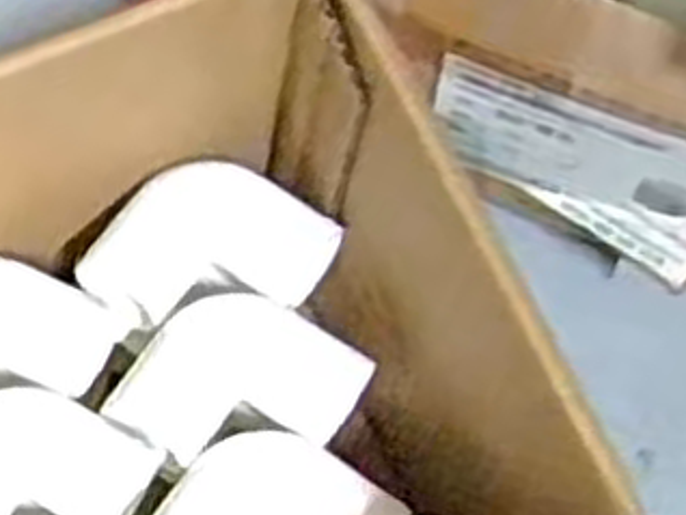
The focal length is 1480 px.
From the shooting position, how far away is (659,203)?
449mm

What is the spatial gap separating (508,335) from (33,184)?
0.445 feet

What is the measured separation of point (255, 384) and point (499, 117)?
0.106 metres

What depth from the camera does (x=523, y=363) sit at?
13.68 inches

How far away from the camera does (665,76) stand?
0.392 metres

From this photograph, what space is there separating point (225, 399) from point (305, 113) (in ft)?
0.267

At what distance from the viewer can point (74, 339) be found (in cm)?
41.2

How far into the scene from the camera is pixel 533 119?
0.431 metres

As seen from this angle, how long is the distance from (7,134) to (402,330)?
0.119 metres

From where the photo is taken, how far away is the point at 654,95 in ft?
1.305

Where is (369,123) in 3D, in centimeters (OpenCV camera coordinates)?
(0.6, -3.3, 37.8)

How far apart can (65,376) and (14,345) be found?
1.7 centimetres

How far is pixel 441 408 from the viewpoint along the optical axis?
399mm

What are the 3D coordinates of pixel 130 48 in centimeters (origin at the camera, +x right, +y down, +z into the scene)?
(-5.3, -5.2, 36.7)

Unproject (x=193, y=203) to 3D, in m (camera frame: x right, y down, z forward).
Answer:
(-0.043, -0.015, 0.424)

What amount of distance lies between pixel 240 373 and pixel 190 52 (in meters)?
0.089

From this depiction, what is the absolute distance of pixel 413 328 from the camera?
402mm

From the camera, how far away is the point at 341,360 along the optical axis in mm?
408
